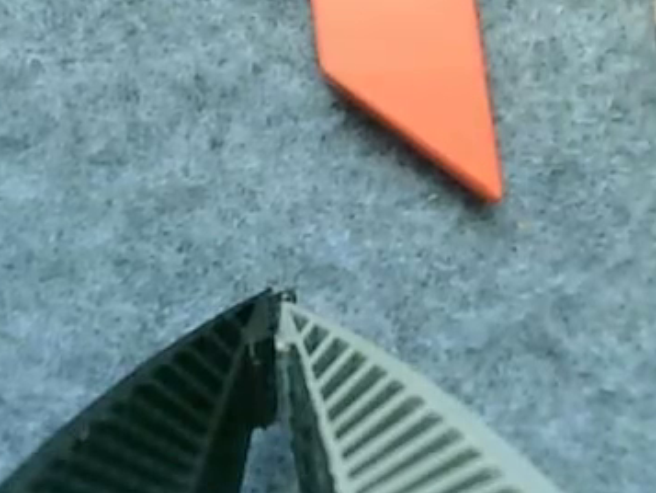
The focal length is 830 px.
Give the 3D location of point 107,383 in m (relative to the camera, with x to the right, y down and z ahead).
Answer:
(-0.036, 0.022, 0.136)

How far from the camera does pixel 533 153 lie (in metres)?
0.135

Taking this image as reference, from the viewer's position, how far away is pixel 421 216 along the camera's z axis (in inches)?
5.31

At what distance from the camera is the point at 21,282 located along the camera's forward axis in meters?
0.135

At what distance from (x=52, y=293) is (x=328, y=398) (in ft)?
0.181

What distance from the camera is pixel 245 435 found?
116 mm

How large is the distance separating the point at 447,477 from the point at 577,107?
71mm

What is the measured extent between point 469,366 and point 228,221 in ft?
0.149

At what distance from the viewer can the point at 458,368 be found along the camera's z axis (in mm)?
135

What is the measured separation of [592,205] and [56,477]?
0.090 m

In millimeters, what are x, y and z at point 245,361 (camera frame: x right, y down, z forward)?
(-11, 16, 116)

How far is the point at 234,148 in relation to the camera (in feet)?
0.444

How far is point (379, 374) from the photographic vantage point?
0.107 meters

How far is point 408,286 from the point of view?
5.31 inches

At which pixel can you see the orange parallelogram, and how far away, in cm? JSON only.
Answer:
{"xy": [399, 2], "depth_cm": 12.6}
